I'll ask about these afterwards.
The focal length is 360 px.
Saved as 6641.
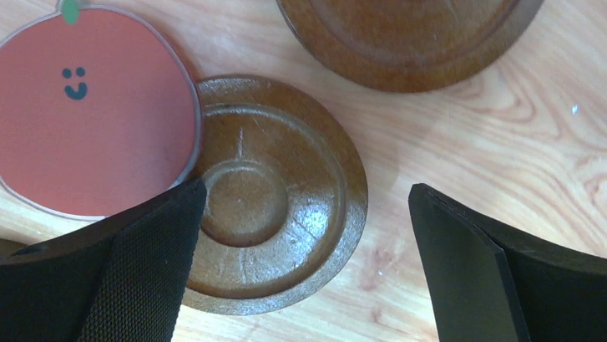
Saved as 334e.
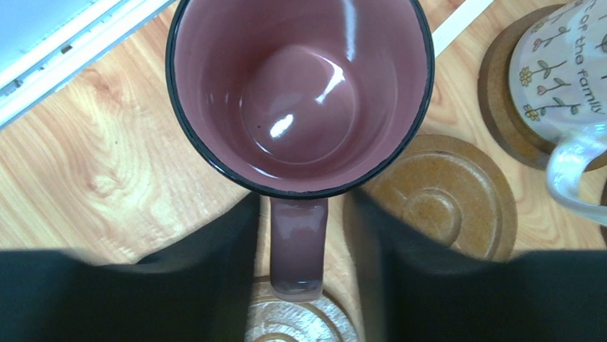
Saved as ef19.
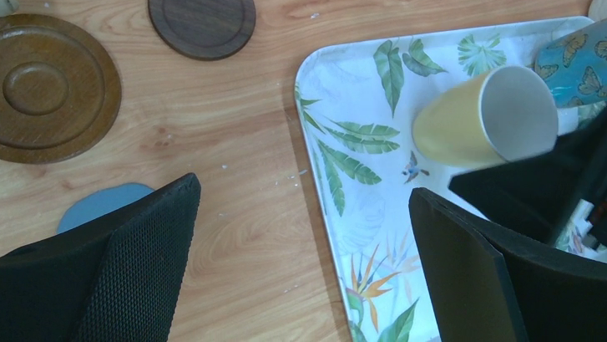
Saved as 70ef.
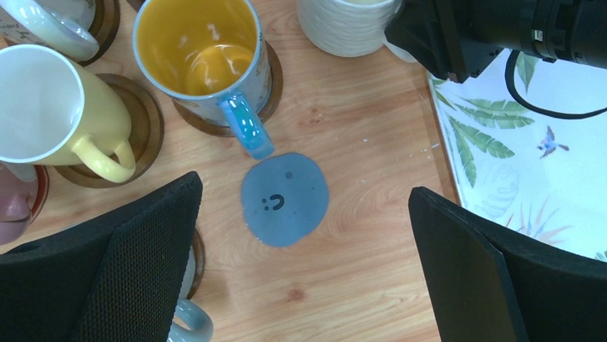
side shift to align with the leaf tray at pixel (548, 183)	23.7 cm right
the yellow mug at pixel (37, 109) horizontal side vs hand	Left
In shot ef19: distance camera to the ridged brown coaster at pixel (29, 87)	25.9 cm
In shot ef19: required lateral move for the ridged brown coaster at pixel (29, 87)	Left
